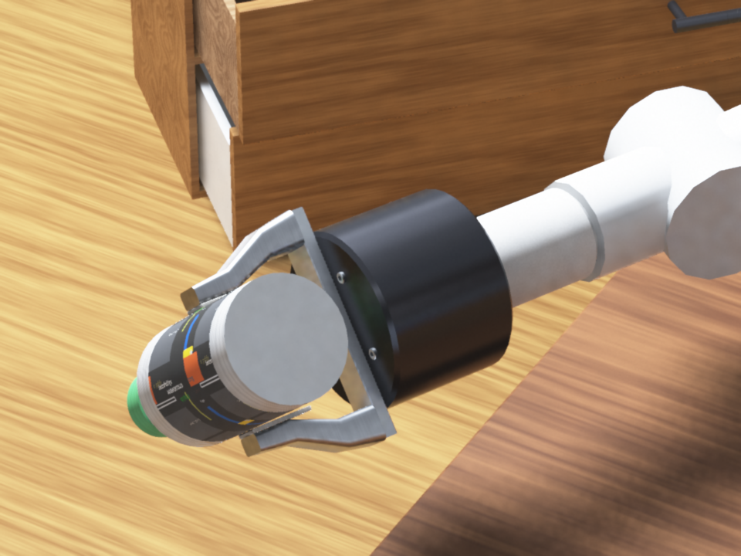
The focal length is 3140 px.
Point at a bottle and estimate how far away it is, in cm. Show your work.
Location: (240, 362)
Endpoints: (206, 306), (264, 422)
Apparent size = sqrt((264 - 206)^2 + (422 - 306)^2) = 130 px
Real size ≈ 5.2 cm
Distance from the camera = focal length * real size / apparent size = 3140 * 5.2 / 130 = 125.6 cm
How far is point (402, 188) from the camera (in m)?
2.552
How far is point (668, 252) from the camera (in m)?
1.375
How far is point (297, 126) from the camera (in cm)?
244.5
